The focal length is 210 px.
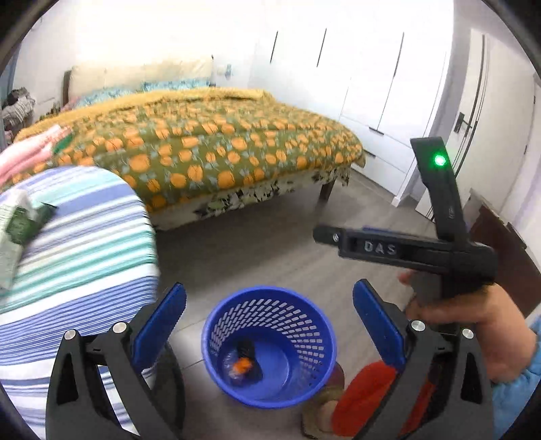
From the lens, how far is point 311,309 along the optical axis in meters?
0.407

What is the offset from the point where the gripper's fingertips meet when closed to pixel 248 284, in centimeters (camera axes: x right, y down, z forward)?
(-7.5, 16.8, 58.2)

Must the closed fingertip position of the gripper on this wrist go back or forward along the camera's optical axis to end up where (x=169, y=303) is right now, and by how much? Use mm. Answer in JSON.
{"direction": "back", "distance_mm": 43}

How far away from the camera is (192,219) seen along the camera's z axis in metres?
0.671

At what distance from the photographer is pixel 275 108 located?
3.458ft

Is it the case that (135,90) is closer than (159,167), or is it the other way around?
(159,167)

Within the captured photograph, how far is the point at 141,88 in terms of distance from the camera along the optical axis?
1427 millimetres

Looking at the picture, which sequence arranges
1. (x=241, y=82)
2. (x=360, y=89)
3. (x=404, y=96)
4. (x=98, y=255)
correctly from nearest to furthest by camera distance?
1. (x=98, y=255)
2. (x=404, y=96)
3. (x=360, y=89)
4. (x=241, y=82)

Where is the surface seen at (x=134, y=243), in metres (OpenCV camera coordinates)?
(-0.143, 0.018, 0.185)

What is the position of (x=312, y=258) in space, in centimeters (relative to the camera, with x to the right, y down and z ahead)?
(18.5, 13.6, 87.1)

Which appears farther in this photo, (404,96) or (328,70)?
(328,70)

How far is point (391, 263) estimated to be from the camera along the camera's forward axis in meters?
0.123

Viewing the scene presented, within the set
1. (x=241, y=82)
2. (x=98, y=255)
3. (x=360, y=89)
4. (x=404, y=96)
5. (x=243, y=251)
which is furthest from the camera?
(x=241, y=82)

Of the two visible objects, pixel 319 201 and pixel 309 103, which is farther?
pixel 309 103

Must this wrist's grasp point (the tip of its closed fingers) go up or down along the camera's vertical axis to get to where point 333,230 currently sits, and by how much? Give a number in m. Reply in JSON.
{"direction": "up", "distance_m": 0.031}

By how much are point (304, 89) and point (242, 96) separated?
952 millimetres

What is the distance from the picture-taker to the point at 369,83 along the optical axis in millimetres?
1289

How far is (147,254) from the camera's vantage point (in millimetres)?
181

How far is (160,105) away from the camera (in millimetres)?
799

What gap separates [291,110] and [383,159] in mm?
926

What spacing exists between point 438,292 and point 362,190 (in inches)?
64.14

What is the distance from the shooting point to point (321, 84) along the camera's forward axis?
162.7cm

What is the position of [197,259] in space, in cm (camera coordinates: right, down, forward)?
(-27.4, 12.3, 74.6)

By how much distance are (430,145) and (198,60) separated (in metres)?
2.539

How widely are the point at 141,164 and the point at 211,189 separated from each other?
19.9 centimetres

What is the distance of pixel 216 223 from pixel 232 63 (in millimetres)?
2366

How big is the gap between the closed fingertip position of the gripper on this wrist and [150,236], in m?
0.153
